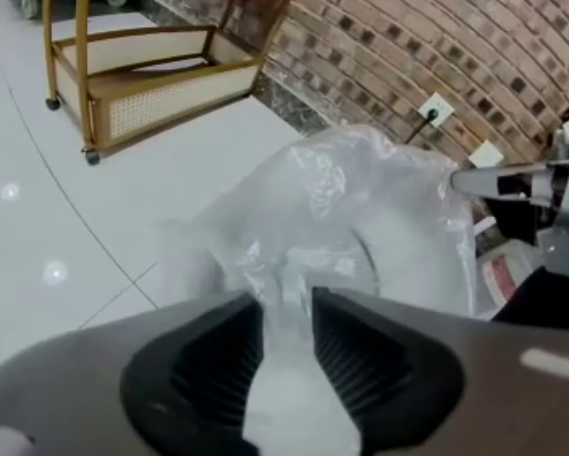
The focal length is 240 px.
If you measured straight from the point at (272,52) to the point at (490,154) with a ruler, what would you get, in meters? Answer in JSON.
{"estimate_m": 0.880}
How far does the point at (272,52) lie from the point of view of this shot, in meters? Answer in JSON.
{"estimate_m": 0.777}
Distance of the point at (120,146) from the lens, in meters? Answer in JSON.
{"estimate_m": 0.537}
depth from camera for the point at (248,157)
Give it in meters. Answer in JSON.
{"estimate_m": 0.731}
Quick sanity check: the point at (490,154) more than 1 m out from the camera? Answer in JSON.
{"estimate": false}
